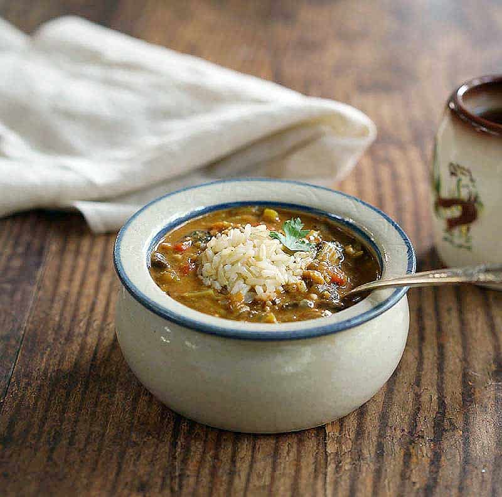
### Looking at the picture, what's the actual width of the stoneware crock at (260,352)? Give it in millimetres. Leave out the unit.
127

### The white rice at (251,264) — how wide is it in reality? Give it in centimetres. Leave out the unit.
4.8

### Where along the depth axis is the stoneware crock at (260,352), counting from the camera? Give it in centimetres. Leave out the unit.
50.5

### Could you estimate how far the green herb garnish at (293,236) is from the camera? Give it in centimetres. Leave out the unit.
57.2

